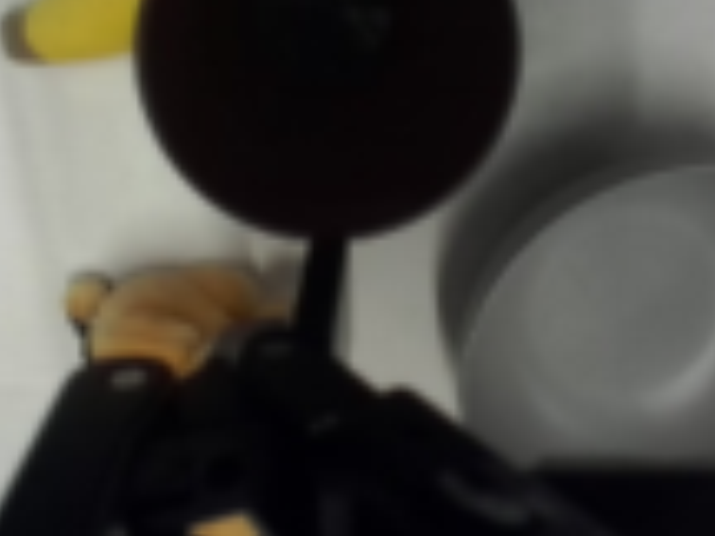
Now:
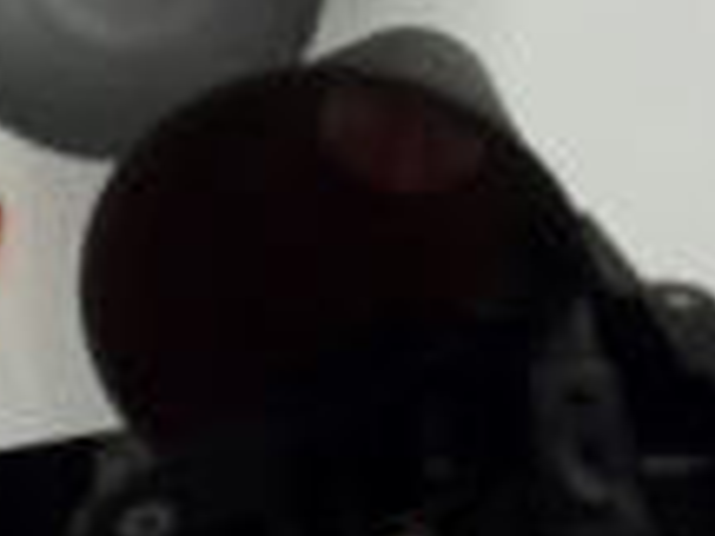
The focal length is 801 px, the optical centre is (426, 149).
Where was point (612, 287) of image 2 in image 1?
on the gripper
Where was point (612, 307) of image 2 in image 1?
on the gripper
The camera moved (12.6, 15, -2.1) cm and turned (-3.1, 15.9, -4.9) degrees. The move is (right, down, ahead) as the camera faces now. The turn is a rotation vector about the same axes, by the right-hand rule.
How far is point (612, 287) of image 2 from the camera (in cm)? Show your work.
In image 1: it moves with the camera, so can't triangulate
Estimated depth: about 12.1 cm
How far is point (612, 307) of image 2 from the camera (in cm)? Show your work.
In image 1: it moves with the camera, so can't triangulate
Estimated depth: about 12.0 cm
